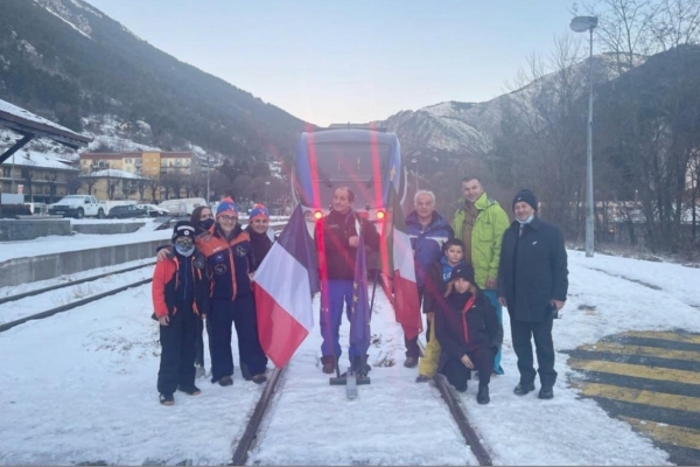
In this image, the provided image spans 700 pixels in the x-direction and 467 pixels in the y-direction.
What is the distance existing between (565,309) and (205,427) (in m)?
6.83

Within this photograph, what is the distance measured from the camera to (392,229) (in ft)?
21.3

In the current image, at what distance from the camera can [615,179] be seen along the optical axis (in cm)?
3011

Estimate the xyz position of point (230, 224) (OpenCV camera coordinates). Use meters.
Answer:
(-1.21, -0.09, 5.91)

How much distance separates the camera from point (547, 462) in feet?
13.2

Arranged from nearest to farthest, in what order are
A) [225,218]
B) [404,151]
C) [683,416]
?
1. [683,416]
2. [225,218]
3. [404,151]

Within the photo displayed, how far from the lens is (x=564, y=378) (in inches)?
237

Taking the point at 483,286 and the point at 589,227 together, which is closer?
the point at 483,286

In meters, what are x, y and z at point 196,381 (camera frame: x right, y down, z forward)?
(-1.57, 1.51, 5.97)

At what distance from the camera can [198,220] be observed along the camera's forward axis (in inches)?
237

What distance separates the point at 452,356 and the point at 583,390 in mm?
1338

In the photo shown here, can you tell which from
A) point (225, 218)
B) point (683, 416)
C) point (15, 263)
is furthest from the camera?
point (15, 263)

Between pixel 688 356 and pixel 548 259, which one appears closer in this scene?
pixel 548 259

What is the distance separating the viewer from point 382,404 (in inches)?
204

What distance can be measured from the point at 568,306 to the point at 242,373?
6220 mm

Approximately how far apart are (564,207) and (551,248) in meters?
29.4

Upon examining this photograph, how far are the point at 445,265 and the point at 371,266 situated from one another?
312 centimetres

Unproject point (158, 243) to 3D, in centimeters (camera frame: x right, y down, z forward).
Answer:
(-706, 37, 2153)

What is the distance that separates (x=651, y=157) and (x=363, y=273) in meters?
24.6

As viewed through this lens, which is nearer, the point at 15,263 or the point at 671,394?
the point at 671,394

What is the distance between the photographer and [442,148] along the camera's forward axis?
47.1 meters

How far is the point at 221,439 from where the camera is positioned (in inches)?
174

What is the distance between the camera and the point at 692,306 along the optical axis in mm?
9938
